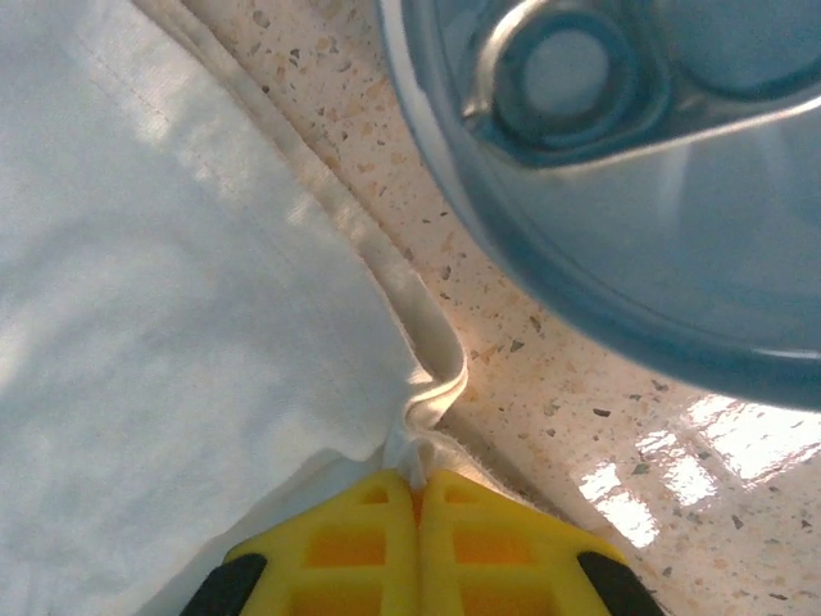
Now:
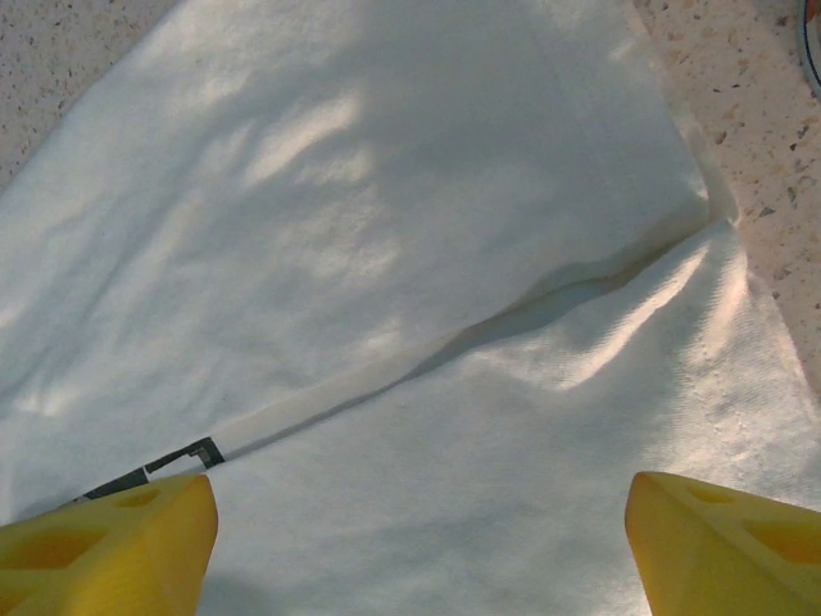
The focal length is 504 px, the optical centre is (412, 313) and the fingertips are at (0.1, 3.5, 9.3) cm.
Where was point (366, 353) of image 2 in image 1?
[167, 551]
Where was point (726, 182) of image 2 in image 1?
[454, 331]
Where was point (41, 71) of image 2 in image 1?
out of view
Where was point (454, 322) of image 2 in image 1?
[241, 508]
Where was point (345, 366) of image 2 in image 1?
[153, 565]
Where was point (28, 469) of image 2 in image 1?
out of view
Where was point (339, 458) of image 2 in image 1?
out of view
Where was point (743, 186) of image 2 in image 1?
[484, 322]
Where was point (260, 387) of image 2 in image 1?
[78, 596]
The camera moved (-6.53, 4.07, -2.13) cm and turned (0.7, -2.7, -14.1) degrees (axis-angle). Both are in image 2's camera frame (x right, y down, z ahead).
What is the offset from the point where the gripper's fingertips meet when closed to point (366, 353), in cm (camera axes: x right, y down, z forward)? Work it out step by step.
In image 1: (167, 551)
Lens distortion: small
Without the rotation = (167, 551) rotated by (-0.7, 2.7, 14.1) degrees = (145, 490)
Disparity in x = 145 - 366 = -221 px
Pixels from centre = 145 - 412 = -267 px
Depth = (focal length · move right - pixels from centre · move ahead) / disparity = (504 · (-6.53) - (-267) · (-2.13)) / (-221) = (-3291.12 - 568.71) / (-221) = -3859.83 / (-221) = 17.5 cm
Right of the camera = (x - centre x) · depth / focal length = (366 - 412) · 17.5 / 504 = -1.6 cm
Down from the camera = (y - centre y) · depth / focal length = (353 - 313) · 17.5 / 504 = 1.4 cm
From the fingertips = (right, down, depth) - fingertips = (-1.6, 1.4, 17.5) - (0.1, 3.5, 9.3) = (-1.7, -2.1, 8.2) cm
Between the fingers? no
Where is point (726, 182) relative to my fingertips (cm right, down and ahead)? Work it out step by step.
In image 1: (454, 331)
Lens distortion: small
Without the rotation = (454, 331) rotated by (-0.7, 2.7, 14.1) degrees = (471, 350)
Disparity in x = 471 - 726 = -255 px
Pixels from centre = 471 - 412 = 59 px
Depth = (focal length · move right - pixels from centre · move ahead) / disparity = (504 · (-6.53) - 59 · (-2.13)) / (-255) = (-3291.12 - (-125.67)) / (-255) = -3165.45 / (-255) = 12.4 cm
Right of the camera = (x - centre x) · depth / focal length = (726 - 412) · 12.4 / 504 = 7.7 cm
Down from the camera = (y - centre y) · depth / focal length = (182 - 313) · 12.4 / 504 = -3.2 cm
From the fingertips = (right, down, depth) - fingertips = (7.7, -3.2, 12.4) - (0.1, 3.5, 9.3) = (7.6, -6.7, 3.1) cm
Between the fingers? no
